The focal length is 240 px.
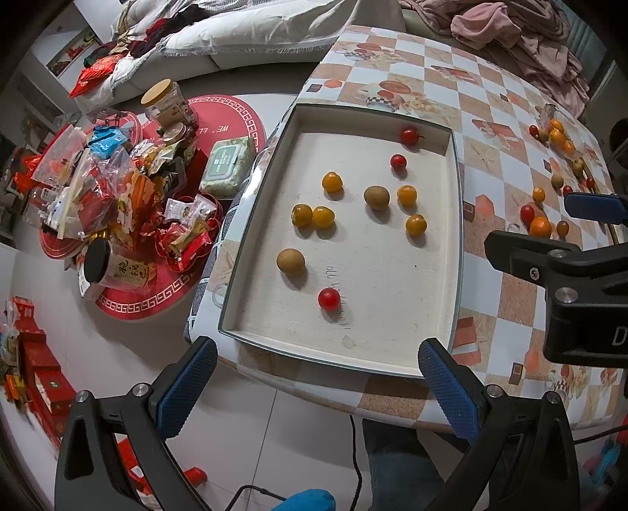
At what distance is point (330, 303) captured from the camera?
215mm

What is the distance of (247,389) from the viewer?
774 millimetres

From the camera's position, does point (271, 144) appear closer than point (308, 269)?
No

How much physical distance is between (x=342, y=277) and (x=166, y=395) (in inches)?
7.56

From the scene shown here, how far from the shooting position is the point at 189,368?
8.1 centimetres

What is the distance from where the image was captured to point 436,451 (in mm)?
643

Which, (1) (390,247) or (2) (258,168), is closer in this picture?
(1) (390,247)

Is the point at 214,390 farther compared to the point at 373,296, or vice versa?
the point at 214,390

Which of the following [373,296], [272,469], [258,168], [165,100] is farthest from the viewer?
[272,469]

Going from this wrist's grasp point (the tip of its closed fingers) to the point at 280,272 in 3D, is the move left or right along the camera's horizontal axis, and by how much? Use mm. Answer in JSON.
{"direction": "left", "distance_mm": 37}

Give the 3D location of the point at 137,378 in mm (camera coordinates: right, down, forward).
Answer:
(-830, 509, 808)

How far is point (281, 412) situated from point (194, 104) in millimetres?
1138

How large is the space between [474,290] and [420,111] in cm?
27.0

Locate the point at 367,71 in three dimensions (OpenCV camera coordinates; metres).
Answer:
(0.092, -0.352, 0.321)

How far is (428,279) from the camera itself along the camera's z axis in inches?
9.01

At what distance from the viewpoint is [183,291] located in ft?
1.55

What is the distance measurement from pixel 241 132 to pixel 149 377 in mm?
1037

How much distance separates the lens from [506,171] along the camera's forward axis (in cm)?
25.2

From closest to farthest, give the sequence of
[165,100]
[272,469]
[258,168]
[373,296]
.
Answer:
[373,296]
[258,168]
[165,100]
[272,469]

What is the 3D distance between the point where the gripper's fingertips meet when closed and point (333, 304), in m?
0.09

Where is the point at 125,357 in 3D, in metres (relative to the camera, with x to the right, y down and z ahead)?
(-0.921, 0.430, 0.834)

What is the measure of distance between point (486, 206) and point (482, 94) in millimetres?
282

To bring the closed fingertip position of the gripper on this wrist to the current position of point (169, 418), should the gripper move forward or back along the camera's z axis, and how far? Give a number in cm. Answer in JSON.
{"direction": "back", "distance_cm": 6.9}

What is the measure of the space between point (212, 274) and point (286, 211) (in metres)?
0.11

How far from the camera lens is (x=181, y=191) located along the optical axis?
0.46 metres

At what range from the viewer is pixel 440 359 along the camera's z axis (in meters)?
0.09

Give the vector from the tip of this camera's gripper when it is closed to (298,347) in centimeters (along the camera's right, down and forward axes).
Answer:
(-1.7, 4.2, 9.5)
